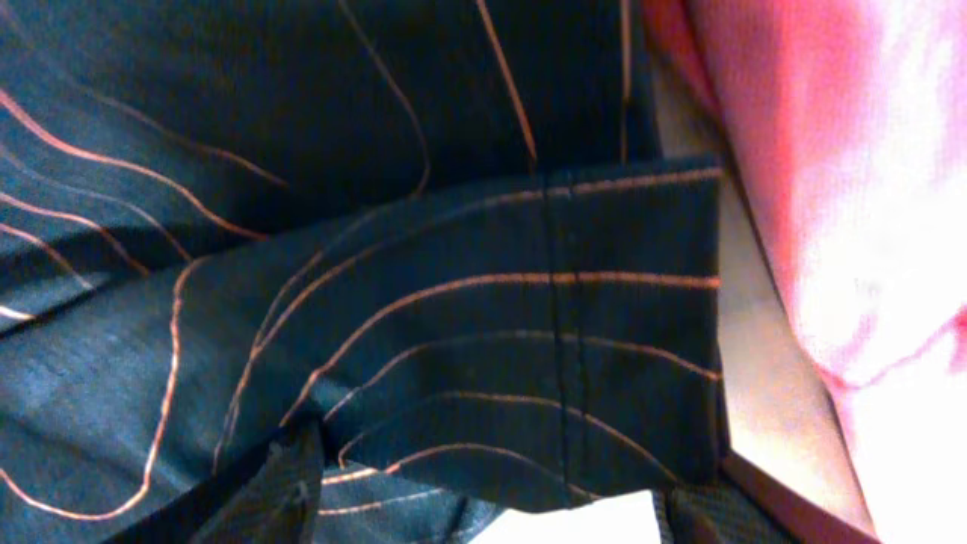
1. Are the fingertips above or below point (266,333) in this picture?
below
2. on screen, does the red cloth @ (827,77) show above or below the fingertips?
above
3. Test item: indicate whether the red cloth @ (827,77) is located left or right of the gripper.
right
